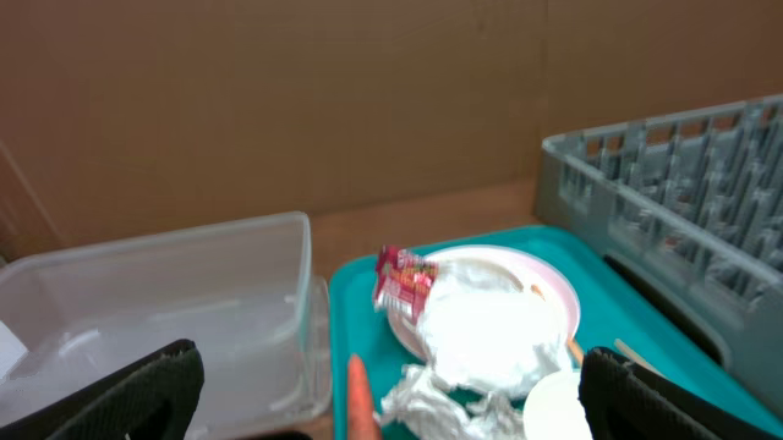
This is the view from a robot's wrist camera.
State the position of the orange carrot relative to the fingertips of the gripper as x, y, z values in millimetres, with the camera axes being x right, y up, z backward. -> (-23, -108, -222)
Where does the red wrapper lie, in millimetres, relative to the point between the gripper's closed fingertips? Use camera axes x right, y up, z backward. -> (14, -15, -283)
